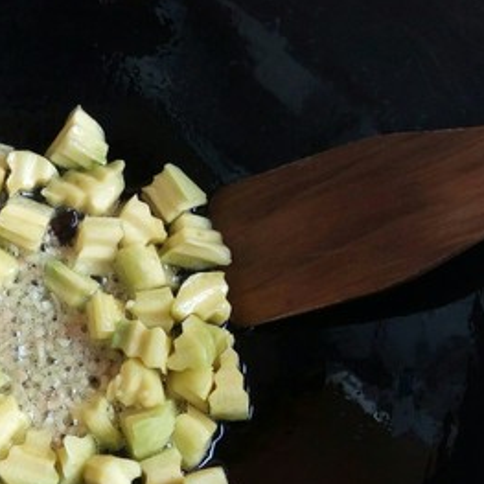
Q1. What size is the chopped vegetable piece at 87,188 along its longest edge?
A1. 2.4 cm

